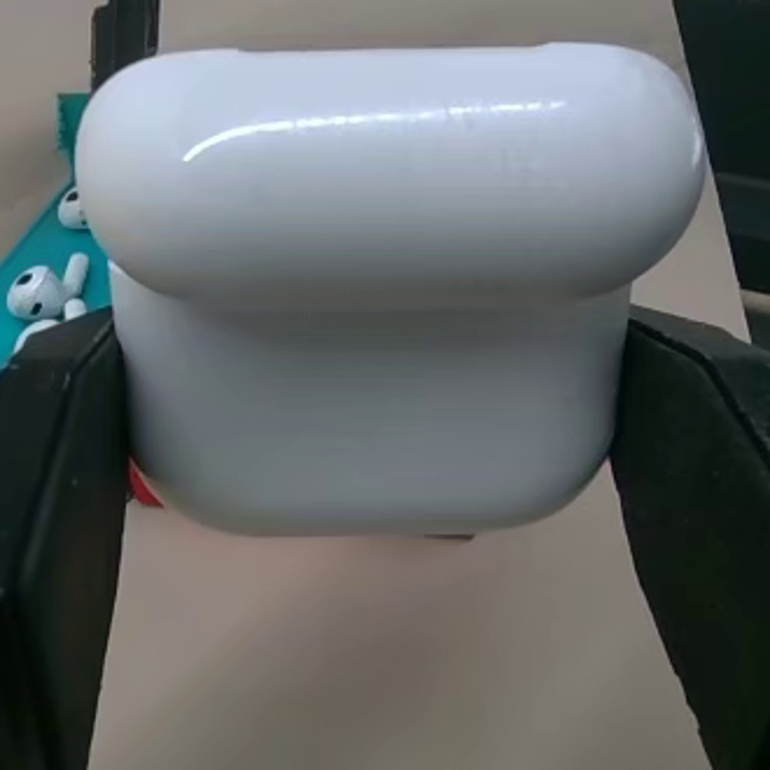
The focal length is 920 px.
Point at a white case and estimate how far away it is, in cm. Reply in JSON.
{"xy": [397, 285], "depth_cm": 7.2}
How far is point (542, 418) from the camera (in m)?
0.086
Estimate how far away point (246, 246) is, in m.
0.069
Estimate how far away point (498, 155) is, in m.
0.069
